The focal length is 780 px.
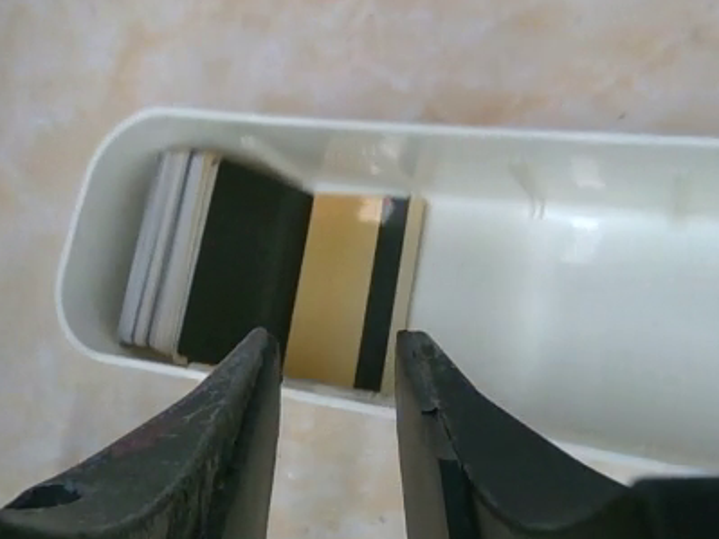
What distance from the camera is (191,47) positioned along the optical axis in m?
0.419

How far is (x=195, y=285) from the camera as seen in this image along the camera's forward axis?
0.321 meters

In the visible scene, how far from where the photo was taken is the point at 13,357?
41.2 cm

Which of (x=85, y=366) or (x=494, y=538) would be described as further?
(x=85, y=366)

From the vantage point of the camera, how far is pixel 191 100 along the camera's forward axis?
1.345ft

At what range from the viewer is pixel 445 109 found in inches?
14.00

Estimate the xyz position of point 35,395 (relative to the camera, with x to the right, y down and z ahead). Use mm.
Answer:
(-166, 64, 401)

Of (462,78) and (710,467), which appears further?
(462,78)

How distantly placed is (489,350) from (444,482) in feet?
0.797

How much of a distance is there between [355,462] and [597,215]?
0.471 ft

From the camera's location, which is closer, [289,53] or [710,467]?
[710,467]

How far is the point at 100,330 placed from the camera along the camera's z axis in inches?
12.48

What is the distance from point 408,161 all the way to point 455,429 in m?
0.217

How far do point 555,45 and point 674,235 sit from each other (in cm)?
10.1

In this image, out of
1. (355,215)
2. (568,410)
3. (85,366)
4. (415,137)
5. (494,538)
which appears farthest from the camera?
(85,366)

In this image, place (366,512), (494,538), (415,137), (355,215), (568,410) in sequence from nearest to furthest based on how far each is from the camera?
1. (494,538)
2. (415,137)
3. (568,410)
4. (366,512)
5. (355,215)

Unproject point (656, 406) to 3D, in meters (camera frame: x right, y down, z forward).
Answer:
(0.112, 0.051, 0.294)

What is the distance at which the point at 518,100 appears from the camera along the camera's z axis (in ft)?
1.129

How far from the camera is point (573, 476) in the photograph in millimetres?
79

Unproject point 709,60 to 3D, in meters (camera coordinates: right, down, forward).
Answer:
(0.145, -0.087, 0.318)

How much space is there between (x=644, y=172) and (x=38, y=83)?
1.154ft

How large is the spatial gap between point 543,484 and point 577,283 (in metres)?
0.247

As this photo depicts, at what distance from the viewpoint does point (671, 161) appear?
0.251 m
